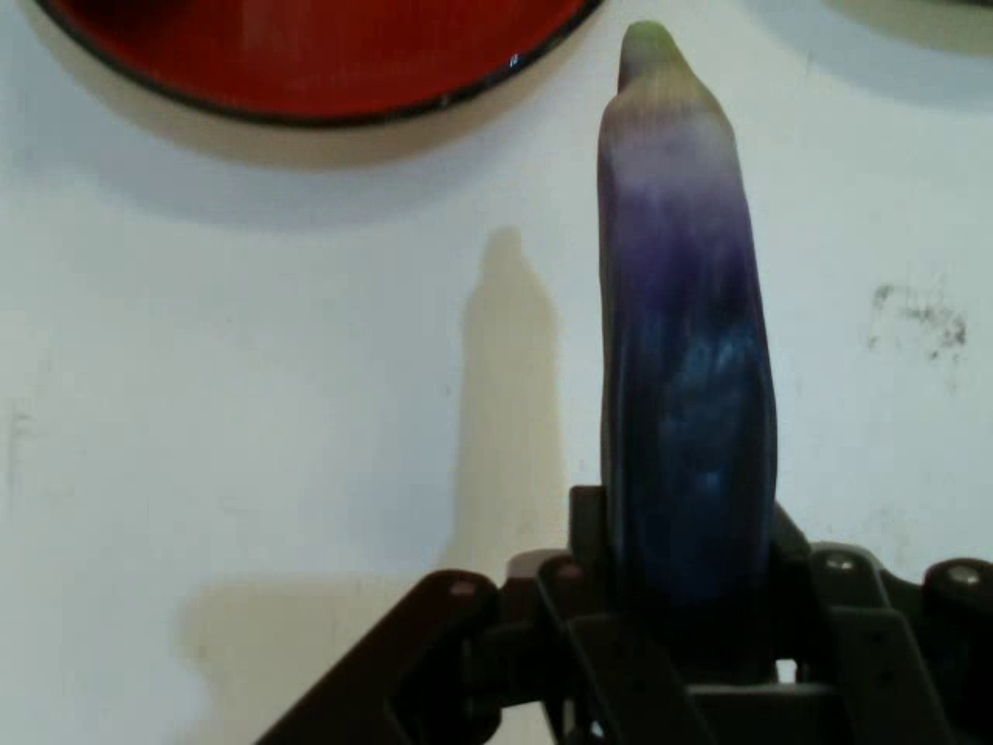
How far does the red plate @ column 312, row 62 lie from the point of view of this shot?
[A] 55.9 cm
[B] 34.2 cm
B

